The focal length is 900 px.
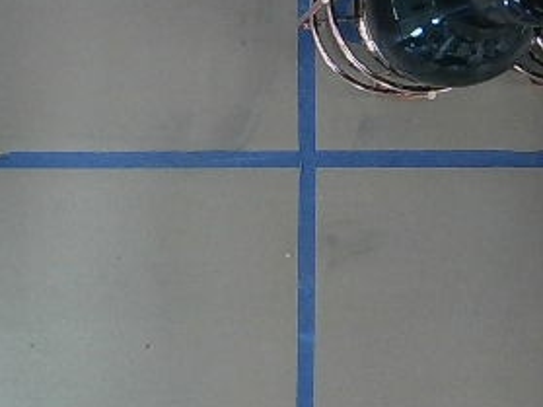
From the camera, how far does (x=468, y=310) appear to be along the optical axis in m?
0.54

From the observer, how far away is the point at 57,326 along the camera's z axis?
0.53 meters

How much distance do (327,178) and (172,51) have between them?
0.12 metres

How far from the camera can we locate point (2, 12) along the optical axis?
50.5cm

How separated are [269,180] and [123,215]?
0.09m

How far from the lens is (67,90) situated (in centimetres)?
51.3

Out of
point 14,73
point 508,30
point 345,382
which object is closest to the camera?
point 508,30

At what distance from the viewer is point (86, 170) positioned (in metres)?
0.52

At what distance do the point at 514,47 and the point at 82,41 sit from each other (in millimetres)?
258

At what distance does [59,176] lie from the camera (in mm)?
518

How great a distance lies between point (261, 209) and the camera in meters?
0.53

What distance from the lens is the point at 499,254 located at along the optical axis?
1.772ft

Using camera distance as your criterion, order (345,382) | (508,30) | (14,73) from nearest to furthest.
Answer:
(508,30) → (14,73) → (345,382)

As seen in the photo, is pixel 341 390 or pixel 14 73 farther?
pixel 341 390

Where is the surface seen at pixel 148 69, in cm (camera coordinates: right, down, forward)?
(-7.1, -7.8, 51.5)

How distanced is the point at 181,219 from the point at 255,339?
0.08 metres

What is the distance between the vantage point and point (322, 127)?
20.69 inches

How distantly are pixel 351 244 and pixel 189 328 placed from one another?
0.349 ft

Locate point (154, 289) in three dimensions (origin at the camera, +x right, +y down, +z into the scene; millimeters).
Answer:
(-69, 50, 530)

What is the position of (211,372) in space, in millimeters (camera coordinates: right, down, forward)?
(-36, 99, 537)

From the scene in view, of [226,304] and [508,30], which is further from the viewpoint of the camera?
[226,304]

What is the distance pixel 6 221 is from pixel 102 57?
0.365 feet
